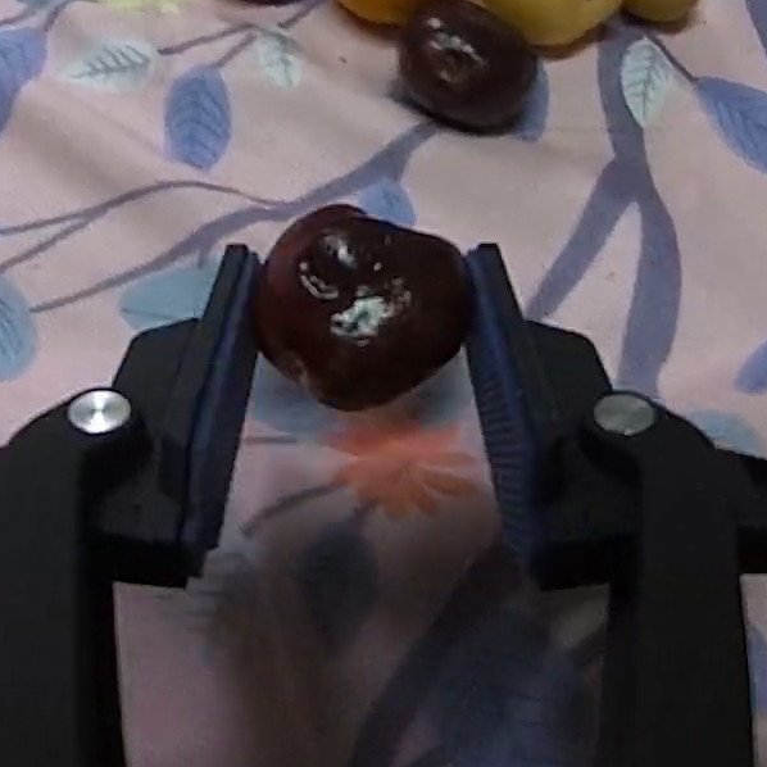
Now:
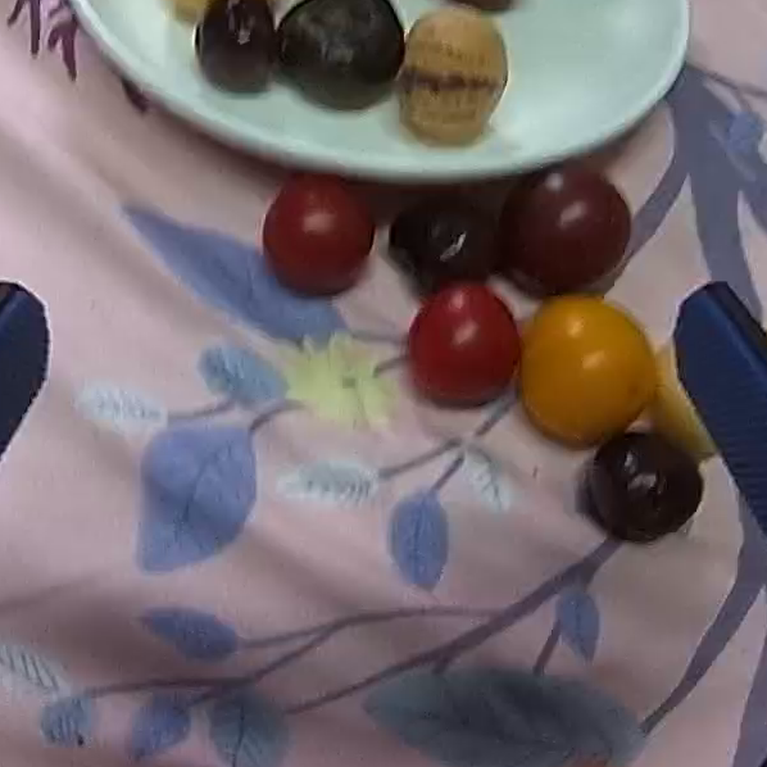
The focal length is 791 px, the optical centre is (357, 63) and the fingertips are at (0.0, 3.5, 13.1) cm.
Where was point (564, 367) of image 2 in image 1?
out of view
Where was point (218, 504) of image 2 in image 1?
out of view
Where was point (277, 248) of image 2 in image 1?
out of view
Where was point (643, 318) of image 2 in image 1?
out of view
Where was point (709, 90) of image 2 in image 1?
out of view
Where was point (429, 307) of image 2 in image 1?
out of view
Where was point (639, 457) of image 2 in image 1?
[444, 19]
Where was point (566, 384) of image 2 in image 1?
out of view
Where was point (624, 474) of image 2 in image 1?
[423, 34]
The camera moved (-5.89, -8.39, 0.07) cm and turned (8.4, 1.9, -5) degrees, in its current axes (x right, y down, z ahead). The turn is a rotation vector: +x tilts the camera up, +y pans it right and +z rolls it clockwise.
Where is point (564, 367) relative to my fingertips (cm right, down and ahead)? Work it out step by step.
In image 1: out of view, so can't triangulate
Depth by eye ≈ 18.7 cm
Right of the camera ≈ 5.3 cm
Down from the camera ≈ 7.8 cm
From the fingertips = (right, down, depth) - fingertips = (5.3, 7.8, 18.7) - (0.0, 3.5, 13.1) = (5.3, 4.3, 5.6) cm
Between the fingers? no
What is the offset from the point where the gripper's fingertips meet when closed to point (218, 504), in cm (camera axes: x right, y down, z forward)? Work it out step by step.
In image 1: out of view, so can't triangulate
Depth by eye ≈ 17.1 cm
Right of the camera ≈ -3.4 cm
Down from the camera ≈ 10.9 cm
From the fingertips = (right, down, depth) - fingertips = (-3.4, 10.9, 17.1) - (0.0, 3.5, 13.1) = (-3.4, 7.4, 4.0) cm
Between the fingers? no
